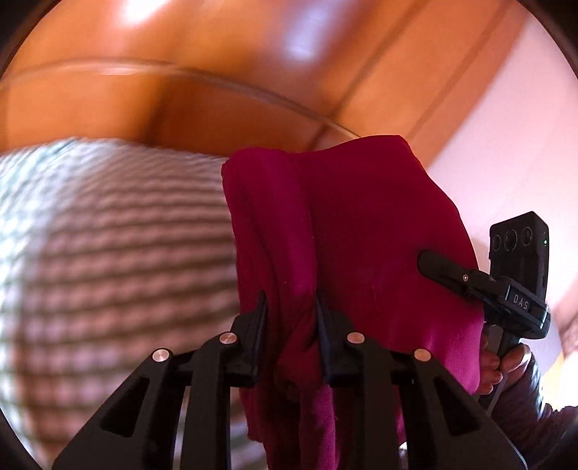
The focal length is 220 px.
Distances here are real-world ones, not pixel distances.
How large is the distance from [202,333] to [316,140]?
1.742ft

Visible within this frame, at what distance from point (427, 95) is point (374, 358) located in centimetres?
85.1

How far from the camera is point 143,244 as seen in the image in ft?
0.64

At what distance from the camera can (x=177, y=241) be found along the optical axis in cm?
21.9

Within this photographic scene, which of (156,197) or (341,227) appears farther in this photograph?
(156,197)

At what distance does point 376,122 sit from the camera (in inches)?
22.48

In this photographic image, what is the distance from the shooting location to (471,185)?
0.81 meters

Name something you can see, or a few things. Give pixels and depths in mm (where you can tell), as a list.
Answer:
- magenta garment [361, 217]: 138 mm
- striped bed cover [90, 253]
- pale wall [506, 145]

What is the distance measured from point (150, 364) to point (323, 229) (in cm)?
11.6

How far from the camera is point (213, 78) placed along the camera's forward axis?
30.8cm

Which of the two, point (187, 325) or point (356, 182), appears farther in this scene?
point (187, 325)

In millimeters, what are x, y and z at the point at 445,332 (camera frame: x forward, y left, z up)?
(105, -98, -57)

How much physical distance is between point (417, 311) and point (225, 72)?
0.45m

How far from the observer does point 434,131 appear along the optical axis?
72.3cm

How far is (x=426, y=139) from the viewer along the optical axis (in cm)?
75.0

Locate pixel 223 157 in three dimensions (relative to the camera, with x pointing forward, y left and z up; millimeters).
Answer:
(461, 147, 190)

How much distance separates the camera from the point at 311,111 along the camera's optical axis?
1.515 ft

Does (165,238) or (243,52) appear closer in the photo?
(165,238)
